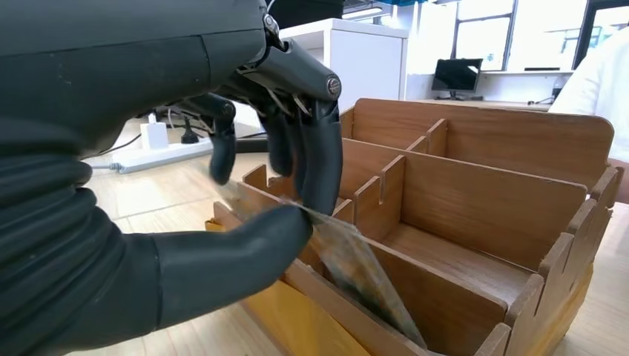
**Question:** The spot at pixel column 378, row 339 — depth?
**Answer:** roughly 12.4 cm

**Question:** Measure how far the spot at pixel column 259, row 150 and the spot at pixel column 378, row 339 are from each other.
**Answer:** roughly 62.1 cm

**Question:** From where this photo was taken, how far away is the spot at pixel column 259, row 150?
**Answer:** roughly 71.3 cm

